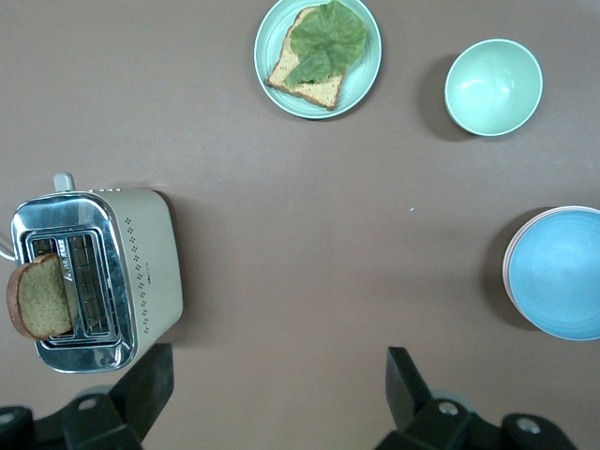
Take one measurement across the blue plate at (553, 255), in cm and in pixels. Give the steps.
Real span ≈ 20.0 cm
Edge pixels: (551, 209), (551, 334)
Span in the image = 334 - 209 = 125 px
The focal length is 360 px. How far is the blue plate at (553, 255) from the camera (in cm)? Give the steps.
Depth = focal length · real span / span in the image = 360 · 20.0 / 125 = 57.6 cm
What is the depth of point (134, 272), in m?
0.499
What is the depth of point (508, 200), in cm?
58.5
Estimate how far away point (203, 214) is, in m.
0.637
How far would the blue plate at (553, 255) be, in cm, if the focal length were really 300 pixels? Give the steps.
Depth = focal length · real span / span in the image = 300 · 20.0 / 125 = 48.0 cm
